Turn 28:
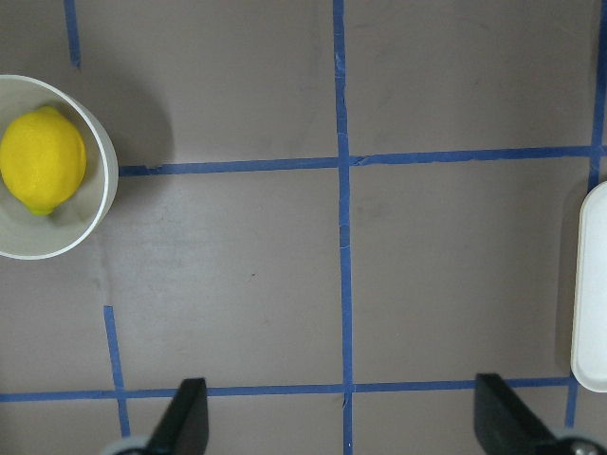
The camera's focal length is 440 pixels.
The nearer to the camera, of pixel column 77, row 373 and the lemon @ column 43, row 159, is the lemon @ column 43, row 159.
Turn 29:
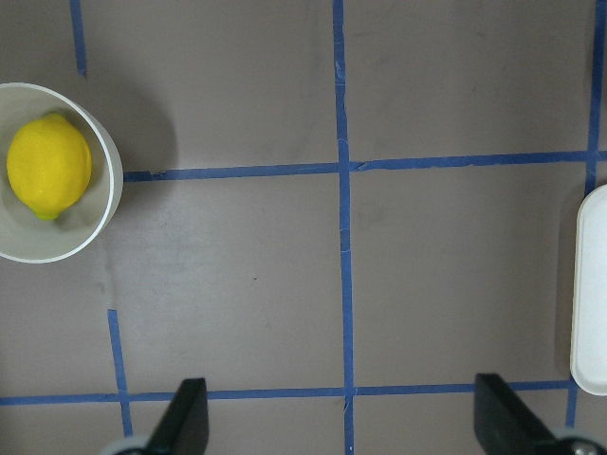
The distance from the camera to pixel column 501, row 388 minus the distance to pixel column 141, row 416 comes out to -35.2 centimeters.
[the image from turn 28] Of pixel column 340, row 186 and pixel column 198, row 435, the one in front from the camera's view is pixel column 198, row 435.
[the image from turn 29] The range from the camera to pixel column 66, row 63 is 41.3 centimeters.
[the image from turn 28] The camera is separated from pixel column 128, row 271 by 44.6 centimeters.
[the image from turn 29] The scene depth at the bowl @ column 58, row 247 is 39.3 centimeters.
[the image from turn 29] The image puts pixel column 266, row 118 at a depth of 41.9 centimeters.
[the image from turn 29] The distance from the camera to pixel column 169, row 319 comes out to 46.1 centimeters.
